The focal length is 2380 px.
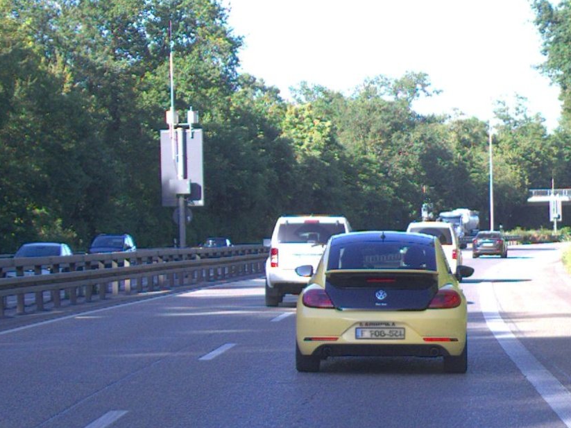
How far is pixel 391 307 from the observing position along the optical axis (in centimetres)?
2308

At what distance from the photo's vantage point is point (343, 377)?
2316 cm

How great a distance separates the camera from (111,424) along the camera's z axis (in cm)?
1777

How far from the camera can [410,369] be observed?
24768 mm

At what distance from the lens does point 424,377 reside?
77.0 feet

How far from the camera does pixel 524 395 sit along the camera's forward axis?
20.9m

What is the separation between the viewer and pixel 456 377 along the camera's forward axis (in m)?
23.3
